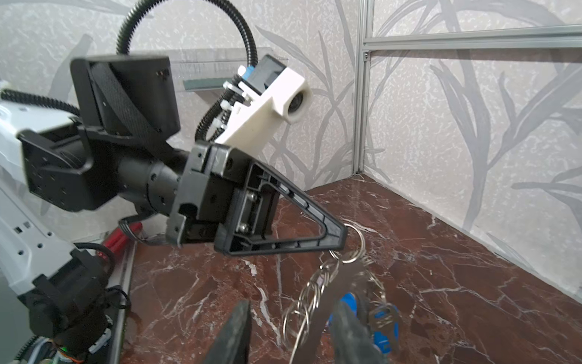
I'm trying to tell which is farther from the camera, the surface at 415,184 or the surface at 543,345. surface at 415,184
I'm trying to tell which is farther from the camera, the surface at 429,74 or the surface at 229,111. surface at 429,74
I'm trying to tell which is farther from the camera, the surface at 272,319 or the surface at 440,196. surface at 440,196
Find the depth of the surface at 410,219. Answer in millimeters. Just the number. 651
